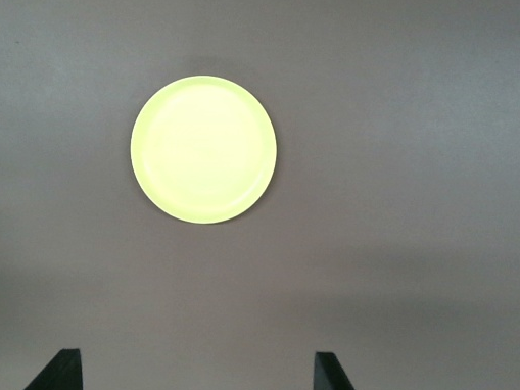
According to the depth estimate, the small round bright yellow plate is 511 mm from the camera.
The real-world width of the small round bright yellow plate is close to 186 mm.
